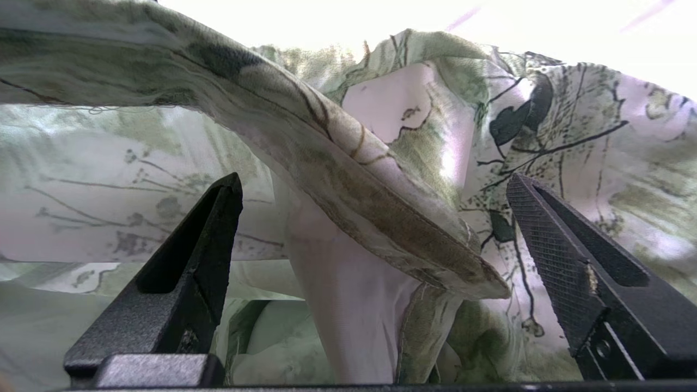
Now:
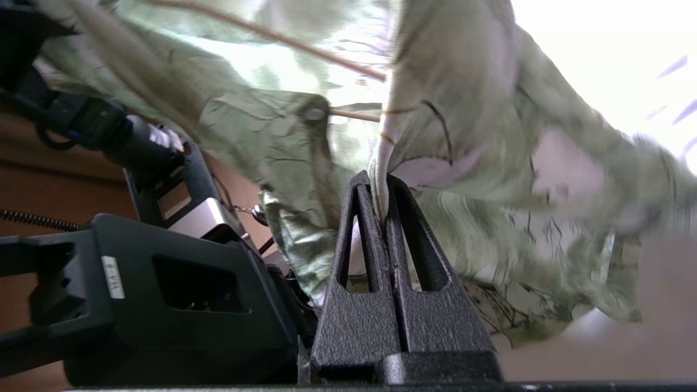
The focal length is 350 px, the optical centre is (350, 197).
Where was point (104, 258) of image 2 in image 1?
out of view
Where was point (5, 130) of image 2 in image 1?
out of view
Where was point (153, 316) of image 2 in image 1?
out of view
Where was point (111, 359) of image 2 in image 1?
out of view
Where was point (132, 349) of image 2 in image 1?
out of view
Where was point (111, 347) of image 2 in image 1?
out of view
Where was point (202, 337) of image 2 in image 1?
out of view
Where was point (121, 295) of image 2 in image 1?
out of view
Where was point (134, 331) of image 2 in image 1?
out of view
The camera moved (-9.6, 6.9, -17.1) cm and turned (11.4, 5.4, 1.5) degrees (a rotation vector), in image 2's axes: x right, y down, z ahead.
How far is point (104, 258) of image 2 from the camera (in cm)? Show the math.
Match in image 1: out of view, so can't triangulate
Depth ≈ 29.1 cm
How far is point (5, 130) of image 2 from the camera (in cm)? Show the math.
Match in image 1: out of view, so can't triangulate
Depth ≈ 108.7 cm
